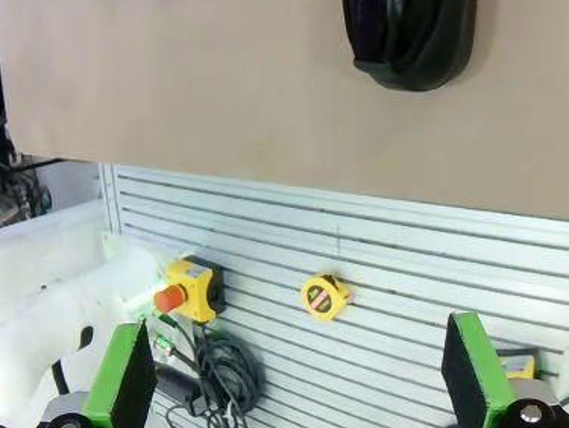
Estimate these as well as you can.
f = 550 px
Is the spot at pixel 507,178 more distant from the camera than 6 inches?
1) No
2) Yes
2
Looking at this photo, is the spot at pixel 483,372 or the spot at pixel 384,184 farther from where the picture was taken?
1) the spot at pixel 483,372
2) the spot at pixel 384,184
2
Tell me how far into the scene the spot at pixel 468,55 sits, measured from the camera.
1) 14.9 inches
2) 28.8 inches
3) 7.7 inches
1
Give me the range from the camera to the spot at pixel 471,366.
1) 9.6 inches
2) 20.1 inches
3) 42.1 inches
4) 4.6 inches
4
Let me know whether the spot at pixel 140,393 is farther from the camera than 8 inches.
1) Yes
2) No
2
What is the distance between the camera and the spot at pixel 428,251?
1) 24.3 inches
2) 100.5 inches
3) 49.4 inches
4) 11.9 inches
1
